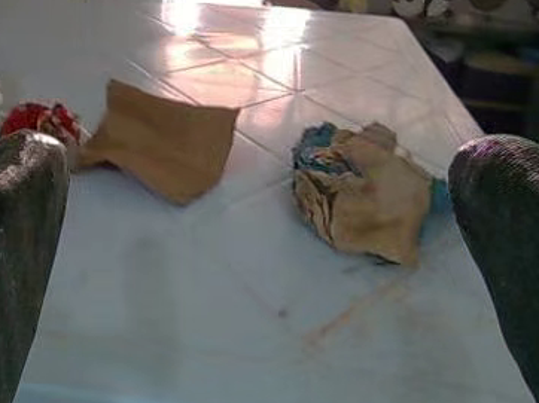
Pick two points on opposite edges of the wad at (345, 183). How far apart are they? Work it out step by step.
Physical size: about 8.1 cm
Opposite edges: (292, 171), (432, 204)
Apparent size = sqrt((432 - 292)^2 + (204 - 171)^2) = 144 px
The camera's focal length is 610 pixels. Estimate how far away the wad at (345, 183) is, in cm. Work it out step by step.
Depth = focal length * physical size / apparent size = 610 * 8.1 / 144 = 34.3 cm
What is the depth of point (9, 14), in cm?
83.1
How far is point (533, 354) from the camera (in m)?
0.081
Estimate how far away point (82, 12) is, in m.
0.848
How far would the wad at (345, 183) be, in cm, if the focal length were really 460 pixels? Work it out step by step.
Depth = focal length * physical size / apparent size = 460 * 8.1 / 144 = 25.9 cm
